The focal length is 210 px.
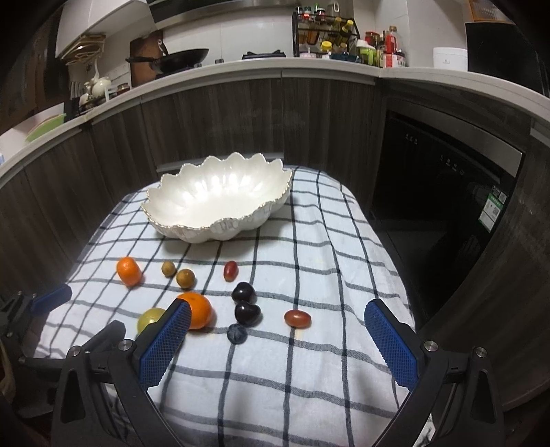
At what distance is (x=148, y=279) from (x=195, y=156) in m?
0.676

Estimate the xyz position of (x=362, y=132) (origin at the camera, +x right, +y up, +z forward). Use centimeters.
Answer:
(33.4, 41.5, 72.0)

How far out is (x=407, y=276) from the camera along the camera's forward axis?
61.3 centimetres

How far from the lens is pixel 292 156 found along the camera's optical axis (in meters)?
0.805

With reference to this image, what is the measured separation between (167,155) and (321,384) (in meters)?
0.949

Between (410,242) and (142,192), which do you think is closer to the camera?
(142,192)

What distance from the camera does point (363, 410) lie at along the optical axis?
12.7 cm

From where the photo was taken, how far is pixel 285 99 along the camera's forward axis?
2.146ft

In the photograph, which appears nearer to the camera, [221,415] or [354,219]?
[221,415]

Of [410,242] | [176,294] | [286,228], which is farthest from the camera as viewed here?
[410,242]

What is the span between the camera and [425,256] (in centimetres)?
51.0

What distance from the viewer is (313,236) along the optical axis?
0.329 metres

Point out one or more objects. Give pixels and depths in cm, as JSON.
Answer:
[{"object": "white scalloped bowl", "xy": [220, 229], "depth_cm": 27.5}, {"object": "black appliance door", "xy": [440, 206], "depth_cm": 42.5}, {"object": "blueberry", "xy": [237, 334], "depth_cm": 20.1}]

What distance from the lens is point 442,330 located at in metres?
0.382

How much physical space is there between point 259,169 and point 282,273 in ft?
0.865

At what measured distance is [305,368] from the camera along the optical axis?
0.583 feet

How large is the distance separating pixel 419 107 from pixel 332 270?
0.552 meters

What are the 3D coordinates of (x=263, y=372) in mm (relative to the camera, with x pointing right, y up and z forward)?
(-14, -132, 177)
